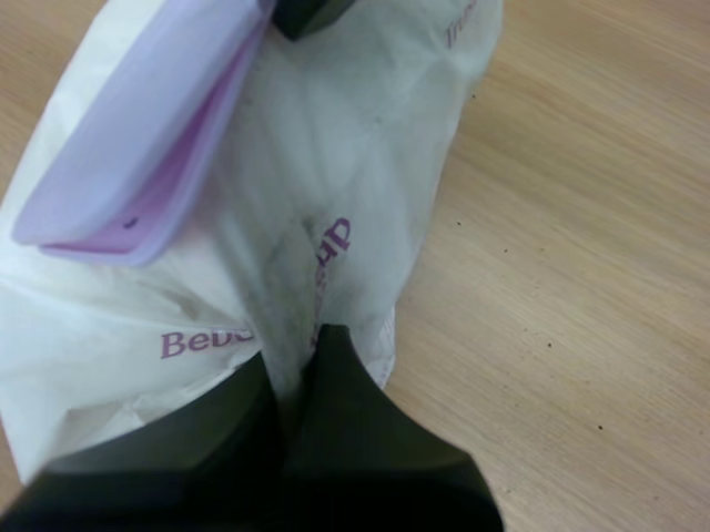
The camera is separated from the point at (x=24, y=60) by 17.8 cm.
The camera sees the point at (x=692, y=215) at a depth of 20.2 cm.
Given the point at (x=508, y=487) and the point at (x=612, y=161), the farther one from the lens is the point at (x=612, y=161).
